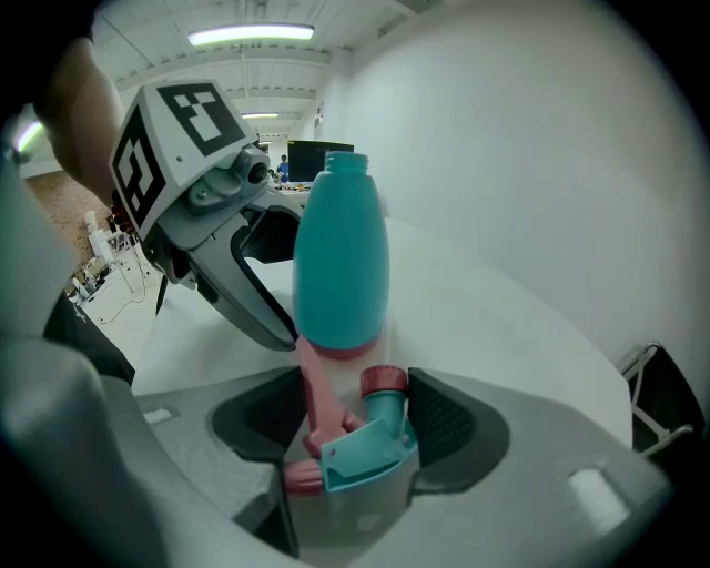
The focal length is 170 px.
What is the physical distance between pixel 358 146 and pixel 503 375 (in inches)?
90.63

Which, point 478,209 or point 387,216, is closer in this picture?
point 478,209

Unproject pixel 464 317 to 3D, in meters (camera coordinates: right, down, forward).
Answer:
(0.135, 0.041, 0.188)

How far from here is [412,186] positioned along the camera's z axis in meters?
1.222

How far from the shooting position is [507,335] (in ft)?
0.535

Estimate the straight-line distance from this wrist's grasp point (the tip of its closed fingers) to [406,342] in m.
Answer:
0.071

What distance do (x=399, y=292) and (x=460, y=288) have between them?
4.44 inches

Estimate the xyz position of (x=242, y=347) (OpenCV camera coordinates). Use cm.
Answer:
(-10.0, 5.5, 12.4)

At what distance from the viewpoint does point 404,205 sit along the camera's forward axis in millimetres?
1368

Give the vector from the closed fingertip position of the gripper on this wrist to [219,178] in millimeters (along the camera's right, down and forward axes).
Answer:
(-79, -120, -30)

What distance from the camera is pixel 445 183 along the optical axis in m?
0.965

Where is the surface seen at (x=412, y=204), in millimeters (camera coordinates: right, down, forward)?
(462, -677, 1285)

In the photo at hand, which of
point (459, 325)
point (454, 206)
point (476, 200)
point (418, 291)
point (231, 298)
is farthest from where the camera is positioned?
point (454, 206)

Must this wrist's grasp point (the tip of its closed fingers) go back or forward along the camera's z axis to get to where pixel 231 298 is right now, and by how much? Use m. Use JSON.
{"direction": "back", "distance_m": 0.032}

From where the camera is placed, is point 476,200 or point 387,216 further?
point 387,216

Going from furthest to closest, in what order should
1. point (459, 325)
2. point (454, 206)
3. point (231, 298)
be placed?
point (454, 206)
point (459, 325)
point (231, 298)

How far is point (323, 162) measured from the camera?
1.256 meters

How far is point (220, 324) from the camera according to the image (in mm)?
139

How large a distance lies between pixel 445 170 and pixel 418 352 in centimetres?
127.4

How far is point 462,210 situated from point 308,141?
1304 millimetres

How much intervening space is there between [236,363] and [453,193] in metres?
1.299

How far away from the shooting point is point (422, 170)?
42.84 inches

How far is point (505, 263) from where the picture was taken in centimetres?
76.5

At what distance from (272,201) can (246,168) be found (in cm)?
4.3

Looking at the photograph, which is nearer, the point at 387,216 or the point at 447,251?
the point at 447,251

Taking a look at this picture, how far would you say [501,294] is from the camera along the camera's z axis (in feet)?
0.793

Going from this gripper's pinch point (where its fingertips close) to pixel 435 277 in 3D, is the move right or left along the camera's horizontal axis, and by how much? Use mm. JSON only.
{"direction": "right", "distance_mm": 138}
